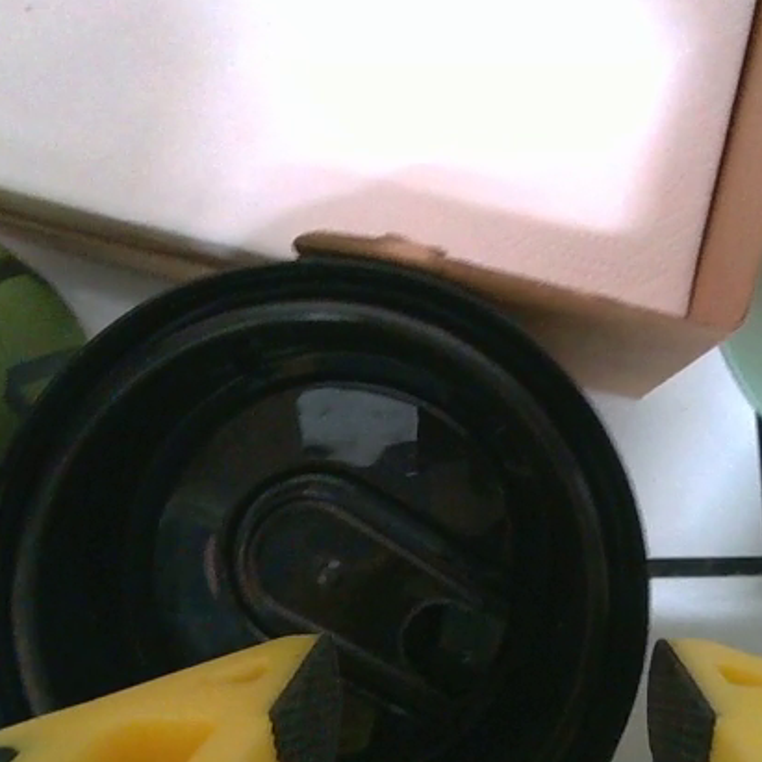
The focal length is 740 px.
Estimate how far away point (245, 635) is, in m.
0.111
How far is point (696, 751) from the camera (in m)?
0.076
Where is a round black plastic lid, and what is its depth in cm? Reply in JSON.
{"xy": [316, 445], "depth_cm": 11.3}
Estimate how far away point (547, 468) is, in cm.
9.9
